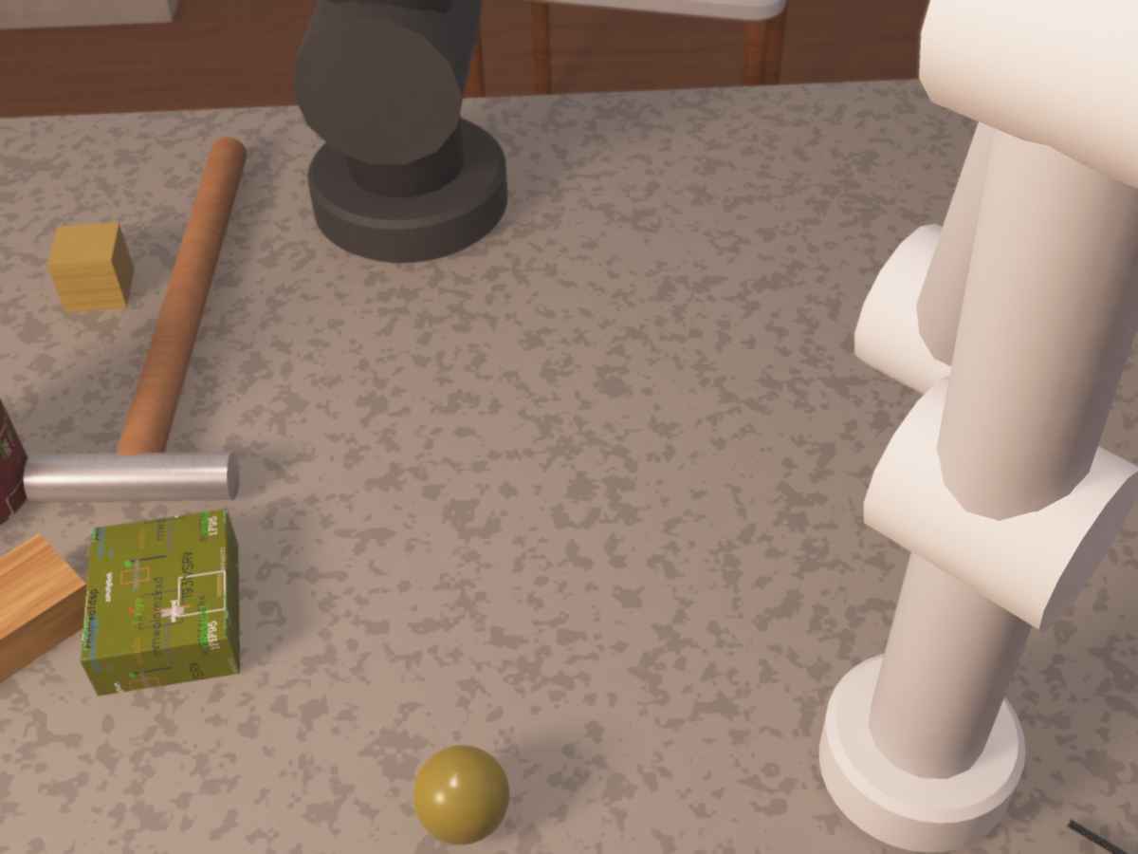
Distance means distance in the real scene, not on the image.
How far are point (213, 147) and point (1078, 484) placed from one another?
68.0 cm

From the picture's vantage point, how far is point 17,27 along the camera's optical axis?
2.54 metres

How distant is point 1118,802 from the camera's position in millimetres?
613

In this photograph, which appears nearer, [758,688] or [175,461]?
[758,688]

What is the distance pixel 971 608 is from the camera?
497 millimetres

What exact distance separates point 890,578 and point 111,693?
396 millimetres

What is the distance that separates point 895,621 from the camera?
545 mm

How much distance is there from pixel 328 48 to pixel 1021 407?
51.1 cm

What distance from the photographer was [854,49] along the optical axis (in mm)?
2445

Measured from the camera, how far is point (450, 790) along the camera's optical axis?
1.895ft

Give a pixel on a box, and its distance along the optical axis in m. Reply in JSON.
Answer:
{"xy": [161, 603], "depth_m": 0.661}

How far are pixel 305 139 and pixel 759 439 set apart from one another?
0.43 meters

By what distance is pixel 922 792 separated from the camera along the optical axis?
0.58m

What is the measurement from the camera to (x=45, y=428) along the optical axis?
789 millimetres

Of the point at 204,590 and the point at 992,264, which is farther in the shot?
the point at 204,590

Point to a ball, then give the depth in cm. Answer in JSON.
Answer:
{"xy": [461, 794], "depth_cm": 57.7}

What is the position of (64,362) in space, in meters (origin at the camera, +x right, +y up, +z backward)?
(-0.309, 0.039, -0.827)

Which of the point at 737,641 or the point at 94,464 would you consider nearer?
the point at 737,641

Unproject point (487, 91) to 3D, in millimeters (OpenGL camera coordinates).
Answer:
(-142, 588, -2372)
